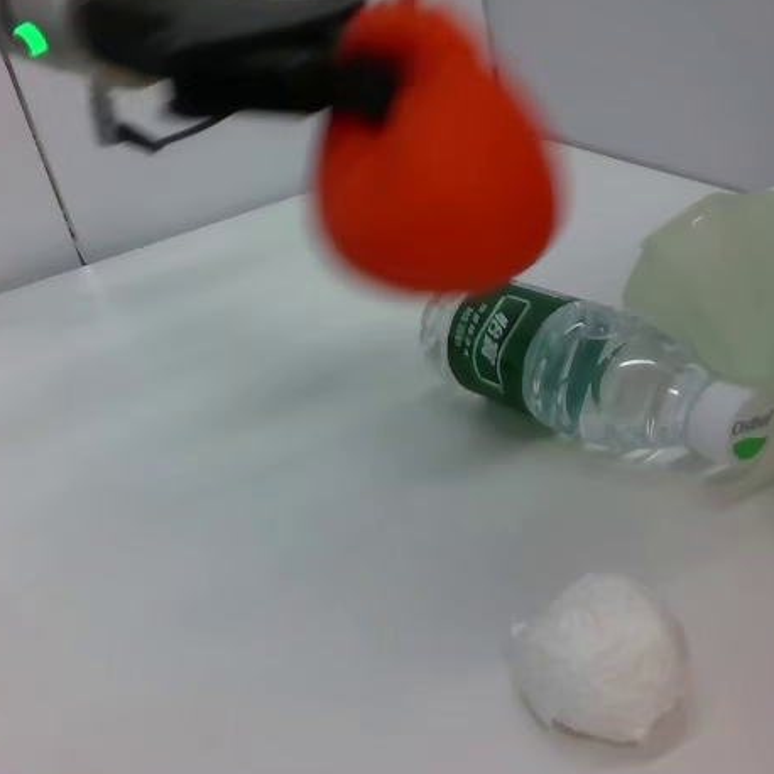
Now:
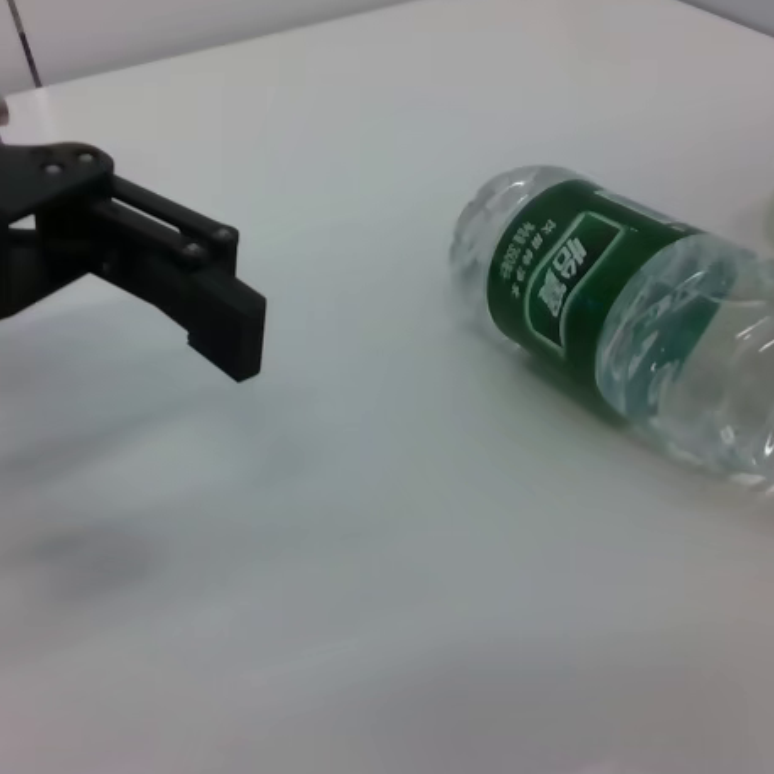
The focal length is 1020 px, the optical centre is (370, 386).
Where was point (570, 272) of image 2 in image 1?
[499, 334]
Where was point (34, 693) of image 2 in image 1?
[174, 637]
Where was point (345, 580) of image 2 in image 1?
[372, 548]
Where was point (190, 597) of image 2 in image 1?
[268, 572]
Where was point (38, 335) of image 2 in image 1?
[124, 434]
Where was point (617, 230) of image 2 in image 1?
[526, 304]
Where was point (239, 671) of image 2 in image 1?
[309, 606]
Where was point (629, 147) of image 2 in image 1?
[546, 259]
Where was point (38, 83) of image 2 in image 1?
[83, 263]
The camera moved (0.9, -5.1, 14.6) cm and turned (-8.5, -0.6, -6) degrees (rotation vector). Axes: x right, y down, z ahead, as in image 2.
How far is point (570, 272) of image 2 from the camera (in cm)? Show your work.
Same point in image 1: (499, 334)
Lens distortion: small
With the camera's turn undone = (499, 334) rotated by (8.5, 0.6, 6) degrees = (525, 195)
Shift in y = 195 - 272 = -77 px
Pixels from centre = 195 - 386 = -191 px
Depth = (focal length · move down - pixels from centre · move ahead) / shift = (1020 · (-5.1) - (-191) · 14.6) / (-77) = (-5202 - (-2788.6)) / (-77) = -2413.4 / (-77) = 31.3 cm
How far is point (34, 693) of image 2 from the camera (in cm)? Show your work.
Same point in image 1: (174, 637)
Lens distortion: small
With the camera's turn undone = (174, 637) rotated by (8.5, 0.6, 6) degrees = (173, 460)
Shift in y = 460 - 693 = -233 px
Pixels from centre = 460 - 386 = 74 px
Depth = (focal length · move down - pixels from centre · move ahead) / shift = (1020 · (-5.1) - 74 · 14.6) / (-233) = (-5202 - 1080.4) / (-233) = -6282.4 / (-233) = 27.0 cm
